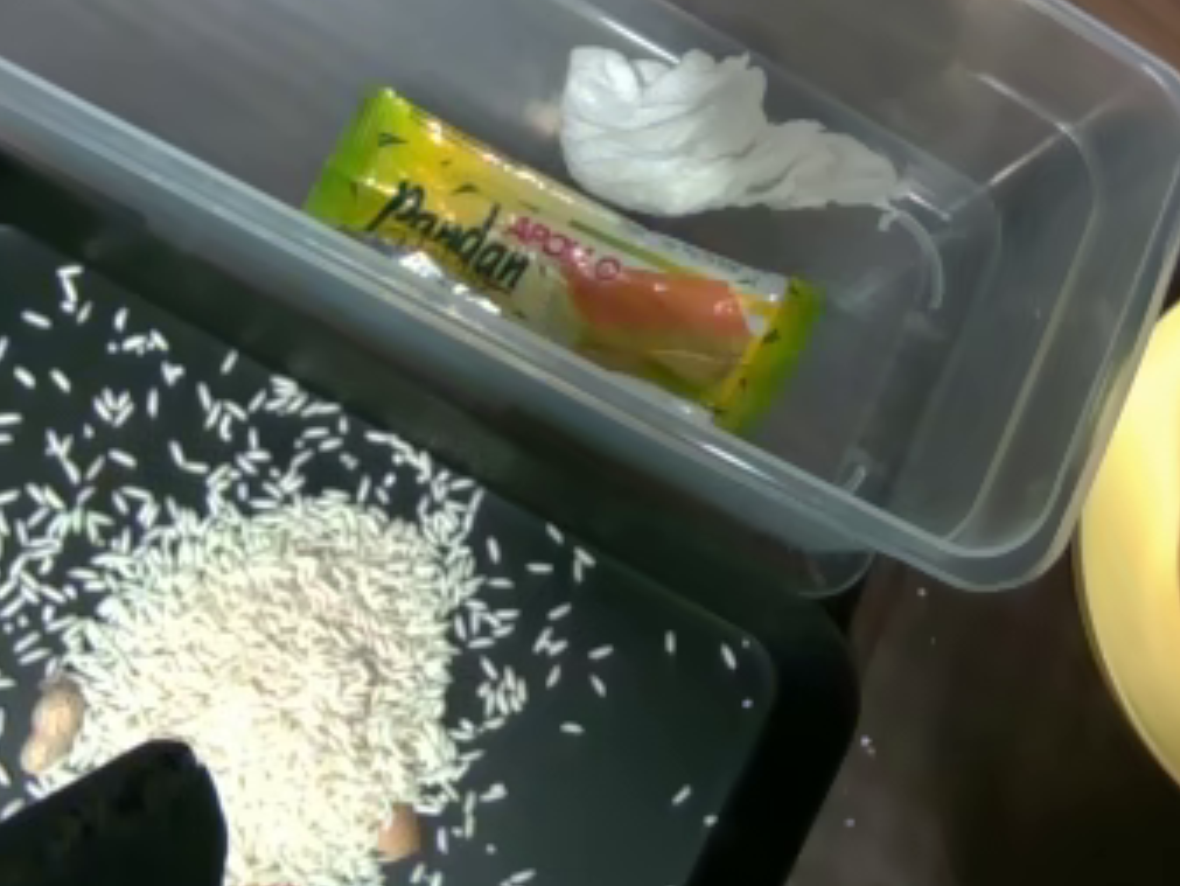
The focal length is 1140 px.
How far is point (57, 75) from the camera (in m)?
0.301
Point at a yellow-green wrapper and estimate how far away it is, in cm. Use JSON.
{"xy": [688, 320], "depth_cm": 31.0}
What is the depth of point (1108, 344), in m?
0.245
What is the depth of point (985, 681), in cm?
33.1
